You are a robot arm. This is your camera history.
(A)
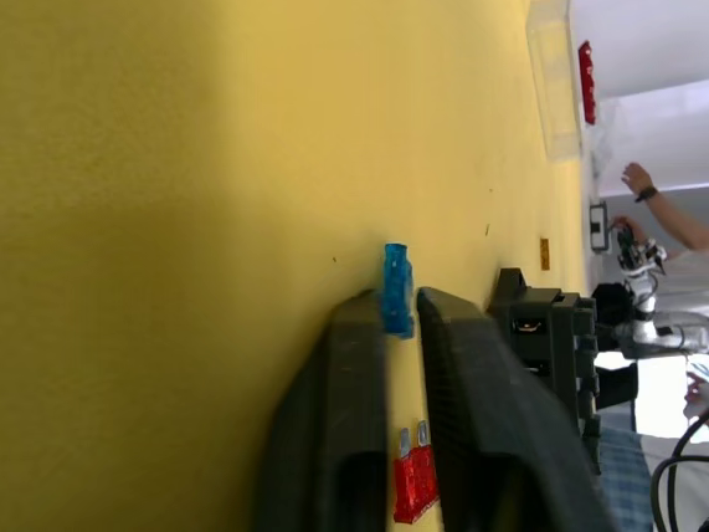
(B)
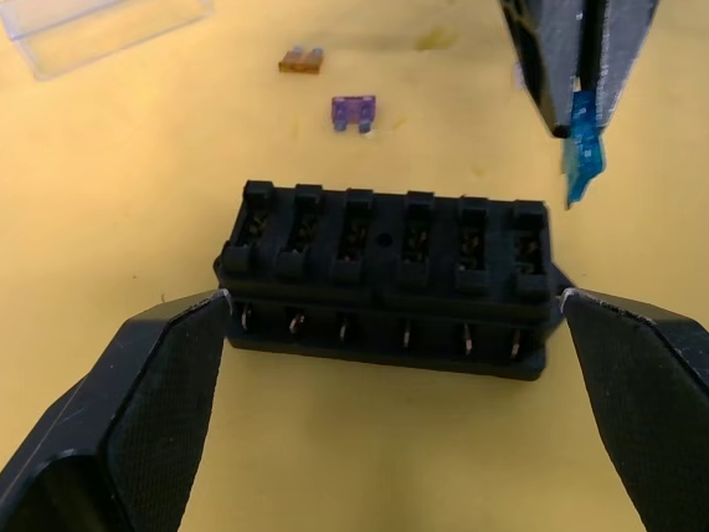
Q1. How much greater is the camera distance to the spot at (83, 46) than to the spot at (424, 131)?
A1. 41 mm

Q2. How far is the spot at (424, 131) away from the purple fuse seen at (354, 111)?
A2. 29 mm

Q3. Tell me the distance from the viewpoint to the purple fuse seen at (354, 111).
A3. 198 mm

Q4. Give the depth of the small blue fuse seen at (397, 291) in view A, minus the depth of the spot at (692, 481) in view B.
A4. 33 mm

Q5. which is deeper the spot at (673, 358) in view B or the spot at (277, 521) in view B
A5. The spot at (277, 521) in view B

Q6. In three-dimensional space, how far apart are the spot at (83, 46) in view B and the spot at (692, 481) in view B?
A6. 286 mm

